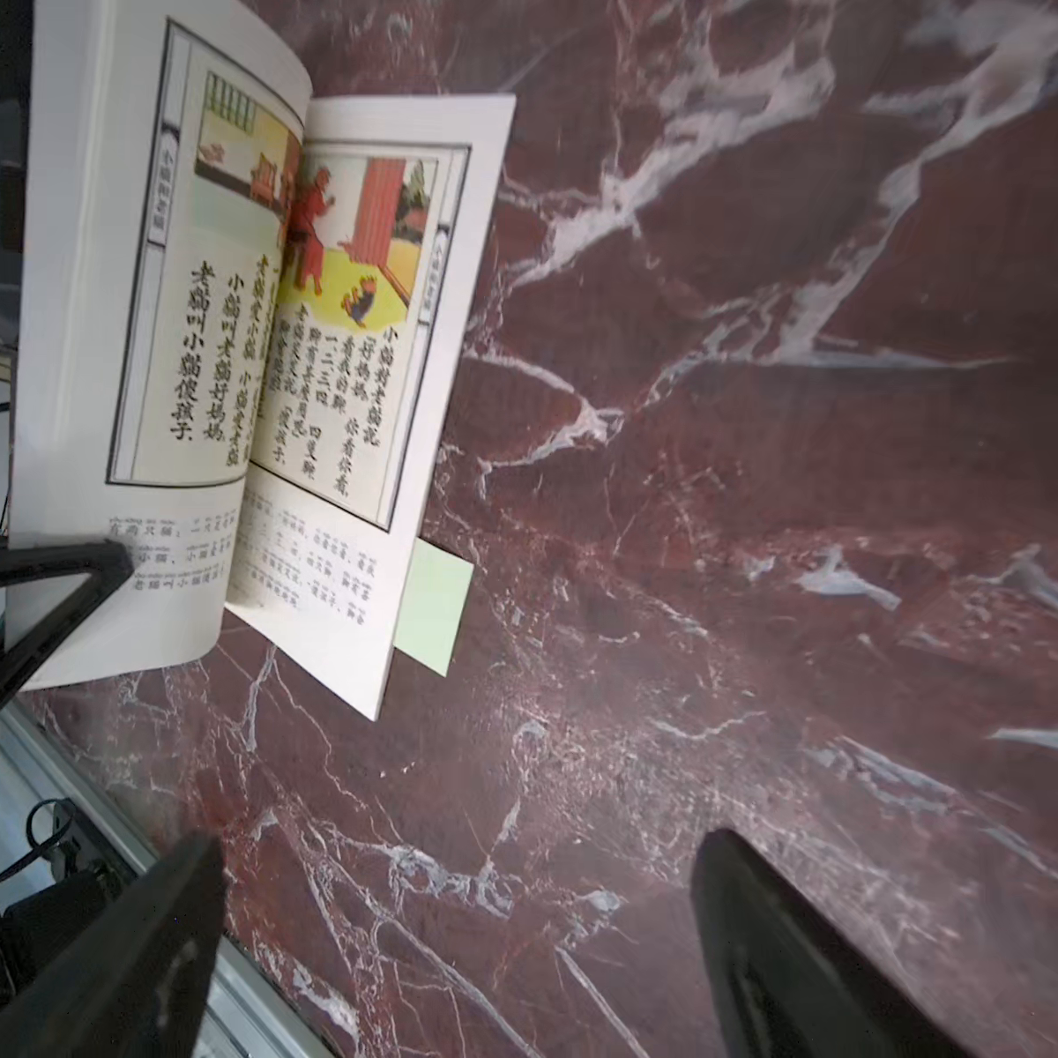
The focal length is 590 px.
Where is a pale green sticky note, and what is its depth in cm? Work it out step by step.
Location: (437, 582)
Edge pixels: (417, 660), (445, 552)
Size in pixels = sqrt((445 - 417)**2 + (660 - 552)**2) = 112 px
True size ~ 5.0 cm
Distance from the camera = focal length * true size / size in pixels = 590 * 5.0 / 112 = 26.3 cm
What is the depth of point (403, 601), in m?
0.278
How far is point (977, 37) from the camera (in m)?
0.154
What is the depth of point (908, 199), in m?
0.164
